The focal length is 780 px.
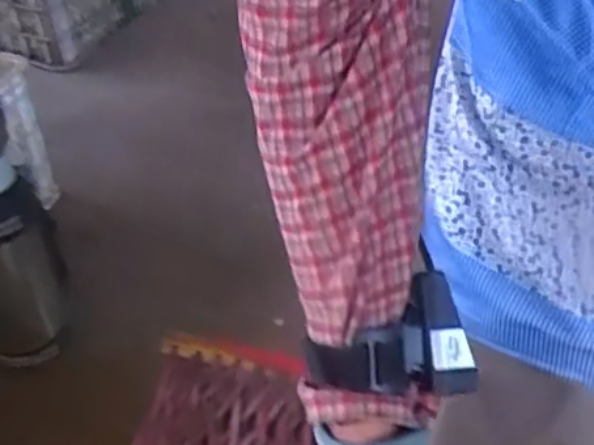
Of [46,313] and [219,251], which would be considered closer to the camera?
[46,313]

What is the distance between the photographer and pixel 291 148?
37.6cm

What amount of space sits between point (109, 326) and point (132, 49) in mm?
628

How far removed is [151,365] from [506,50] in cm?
122.2

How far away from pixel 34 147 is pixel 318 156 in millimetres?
967

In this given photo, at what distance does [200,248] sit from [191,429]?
1098mm

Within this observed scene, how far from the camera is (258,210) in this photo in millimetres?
2006

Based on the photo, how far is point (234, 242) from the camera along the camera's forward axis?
6.354 ft

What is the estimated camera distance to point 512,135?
52.2cm

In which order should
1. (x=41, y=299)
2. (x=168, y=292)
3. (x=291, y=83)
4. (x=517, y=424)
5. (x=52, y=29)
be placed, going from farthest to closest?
(x=168, y=292) → (x=52, y=29) → (x=41, y=299) → (x=517, y=424) → (x=291, y=83)

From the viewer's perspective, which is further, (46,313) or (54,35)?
(54,35)

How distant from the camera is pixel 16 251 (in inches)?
40.29

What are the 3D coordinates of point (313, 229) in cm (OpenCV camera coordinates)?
(0.8, 0.3, 38.7)

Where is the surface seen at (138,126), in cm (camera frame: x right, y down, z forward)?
(-36.3, -21.9, 176.3)

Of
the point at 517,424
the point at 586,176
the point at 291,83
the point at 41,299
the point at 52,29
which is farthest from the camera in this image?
the point at 52,29

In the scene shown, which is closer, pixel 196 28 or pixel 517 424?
pixel 517 424

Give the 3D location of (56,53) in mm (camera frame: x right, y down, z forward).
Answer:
(-486, -343, 1551)

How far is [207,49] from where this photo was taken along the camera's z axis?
6.294 ft

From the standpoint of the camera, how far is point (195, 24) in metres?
1.86

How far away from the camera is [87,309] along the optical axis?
58.20 inches

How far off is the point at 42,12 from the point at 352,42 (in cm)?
132.7

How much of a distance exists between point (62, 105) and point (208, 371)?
3.114 feet

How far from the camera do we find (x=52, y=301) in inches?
43.64
